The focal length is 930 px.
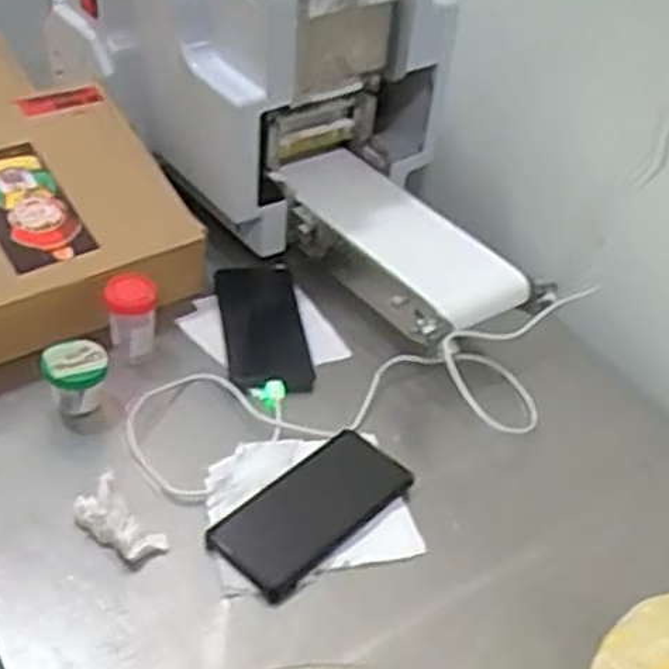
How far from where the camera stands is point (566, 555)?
2.416 feet

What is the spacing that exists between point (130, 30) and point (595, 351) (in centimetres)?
52.6

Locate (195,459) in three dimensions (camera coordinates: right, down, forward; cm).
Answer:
(-11.1, 10.0, 73.1)

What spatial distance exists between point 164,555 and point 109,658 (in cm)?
8.9

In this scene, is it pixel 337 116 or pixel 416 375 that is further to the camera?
pixel 337 116

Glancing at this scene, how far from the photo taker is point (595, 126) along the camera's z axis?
40.53 inches

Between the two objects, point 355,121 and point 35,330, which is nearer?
point 35,330

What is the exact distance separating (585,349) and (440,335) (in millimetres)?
143

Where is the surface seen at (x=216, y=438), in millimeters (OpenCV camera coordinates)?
(-96, 85, 745)

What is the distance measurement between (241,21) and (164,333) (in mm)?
275

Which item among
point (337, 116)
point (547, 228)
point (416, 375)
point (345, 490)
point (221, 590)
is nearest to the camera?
point (221, 590)

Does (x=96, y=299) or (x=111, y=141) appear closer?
(x=96, y=299)

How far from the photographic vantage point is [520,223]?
1.07 m

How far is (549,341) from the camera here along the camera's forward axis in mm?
834

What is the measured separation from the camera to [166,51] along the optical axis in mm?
914

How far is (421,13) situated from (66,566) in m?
0.56

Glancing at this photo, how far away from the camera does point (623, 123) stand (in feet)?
3.33

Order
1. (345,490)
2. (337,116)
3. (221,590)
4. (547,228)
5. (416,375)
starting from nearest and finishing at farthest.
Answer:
(221,590)
(345,490)
(416,375)
(337,116)
(547,228)

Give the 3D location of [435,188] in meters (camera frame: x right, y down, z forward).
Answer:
(0.116, -0.165, 1.082)

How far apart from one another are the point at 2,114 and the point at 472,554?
1.840 feet

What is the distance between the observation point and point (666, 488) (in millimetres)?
783

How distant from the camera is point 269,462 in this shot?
28.96 inches

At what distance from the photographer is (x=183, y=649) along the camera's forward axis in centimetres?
61.3
